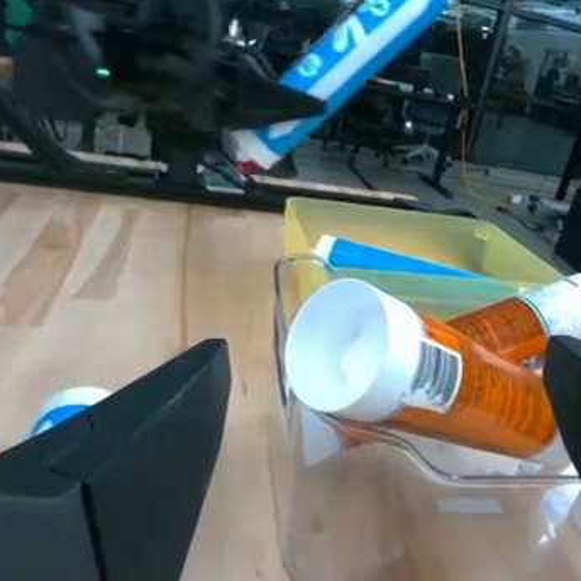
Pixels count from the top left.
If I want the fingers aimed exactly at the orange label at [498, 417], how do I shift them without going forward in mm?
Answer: right: 52, down: 81
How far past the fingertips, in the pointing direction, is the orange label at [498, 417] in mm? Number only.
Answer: 95
